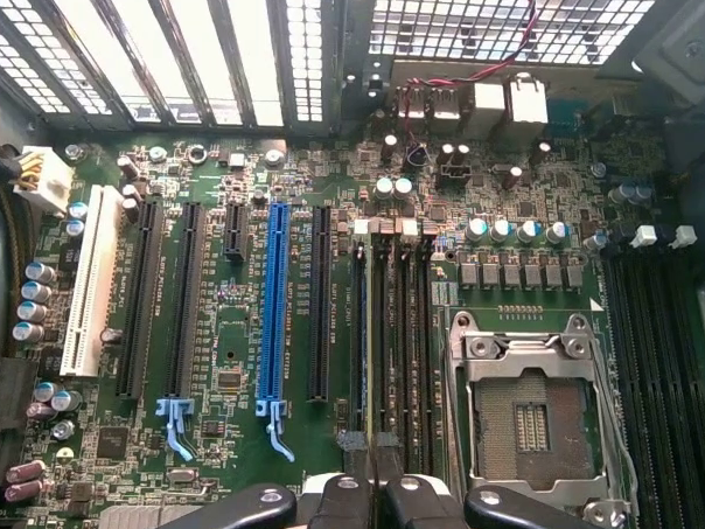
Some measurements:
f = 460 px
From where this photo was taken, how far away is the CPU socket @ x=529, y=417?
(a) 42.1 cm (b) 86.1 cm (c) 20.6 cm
c
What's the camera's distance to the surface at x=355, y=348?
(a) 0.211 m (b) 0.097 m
a
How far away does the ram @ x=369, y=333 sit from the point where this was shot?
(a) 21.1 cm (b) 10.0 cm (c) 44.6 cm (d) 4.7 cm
a
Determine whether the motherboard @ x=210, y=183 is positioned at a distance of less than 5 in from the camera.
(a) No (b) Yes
a
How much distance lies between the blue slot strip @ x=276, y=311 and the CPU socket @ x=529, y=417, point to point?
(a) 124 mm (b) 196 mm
a
